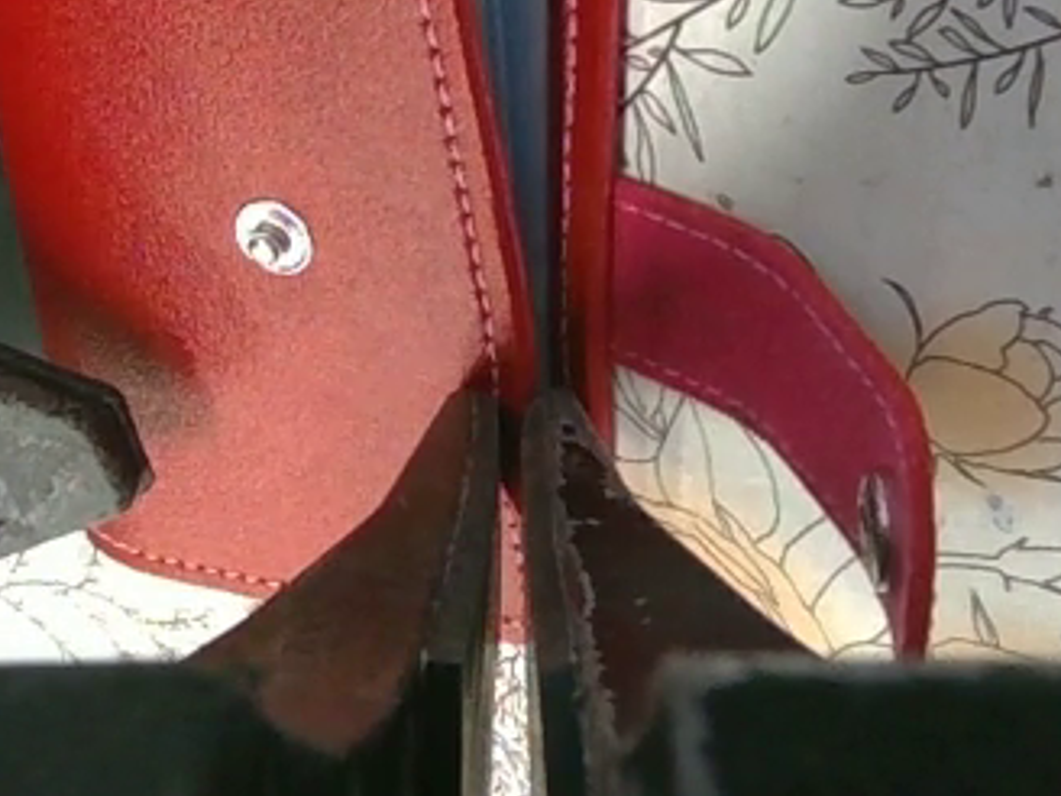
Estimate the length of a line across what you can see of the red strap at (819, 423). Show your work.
Physical size ≈ 4.3 cm
Endpoints: (614, 213), (933, 539)
Size in the image = √((933 − 614)² + (539 − 213)²) = 456 px
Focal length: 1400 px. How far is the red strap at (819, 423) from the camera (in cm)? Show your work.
Distance = focal length × physical size / size in the image = 1400 × 4.3 / 456 = 13.2 cm
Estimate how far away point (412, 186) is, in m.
0.133
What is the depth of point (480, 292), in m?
0.135
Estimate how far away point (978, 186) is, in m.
0.117
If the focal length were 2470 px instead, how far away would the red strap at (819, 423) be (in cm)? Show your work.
Distance = focal length × physical size / size in the image = 2470 × 4.3 / 456 = 23.3 cm
